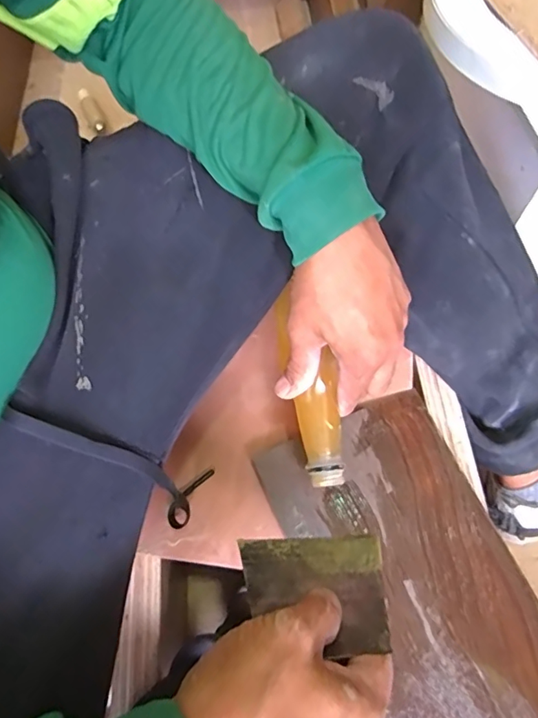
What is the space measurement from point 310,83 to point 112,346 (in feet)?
0.874

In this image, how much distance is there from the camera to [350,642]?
28.4cm

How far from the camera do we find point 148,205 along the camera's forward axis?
1.238 ft

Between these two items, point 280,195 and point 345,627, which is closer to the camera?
point 345,627

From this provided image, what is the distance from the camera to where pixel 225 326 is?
0.333 m

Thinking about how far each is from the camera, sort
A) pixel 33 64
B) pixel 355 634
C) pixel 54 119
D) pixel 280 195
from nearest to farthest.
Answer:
pixel 355 634
pixel 280 195
pixel 54 119
pixel 33 64

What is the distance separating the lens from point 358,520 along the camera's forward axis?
16.48 inches

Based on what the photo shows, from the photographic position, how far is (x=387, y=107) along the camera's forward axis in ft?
1.327

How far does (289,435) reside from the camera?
0.455 meters

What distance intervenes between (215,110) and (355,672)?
0.349m

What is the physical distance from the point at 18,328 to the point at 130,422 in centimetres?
8.8

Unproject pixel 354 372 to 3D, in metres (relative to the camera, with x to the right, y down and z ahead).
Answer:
(0.062, 0.010, 0.360)

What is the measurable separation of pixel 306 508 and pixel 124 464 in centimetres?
19.1

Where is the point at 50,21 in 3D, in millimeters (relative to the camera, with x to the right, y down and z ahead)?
(-142, -219, 318)

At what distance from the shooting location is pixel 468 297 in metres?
0.438

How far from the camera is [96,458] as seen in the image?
277mm

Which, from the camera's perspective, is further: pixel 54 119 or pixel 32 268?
pixel 54 119

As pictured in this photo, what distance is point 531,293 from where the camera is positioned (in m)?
0.471

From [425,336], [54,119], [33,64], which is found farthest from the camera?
[33,64]

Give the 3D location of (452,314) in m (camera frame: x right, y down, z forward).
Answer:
(0.166, -0.041, 0.444)

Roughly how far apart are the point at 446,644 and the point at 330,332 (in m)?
0.261

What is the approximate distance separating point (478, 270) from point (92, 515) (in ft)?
1.201

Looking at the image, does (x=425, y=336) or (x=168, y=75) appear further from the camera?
(x=425, y=336)
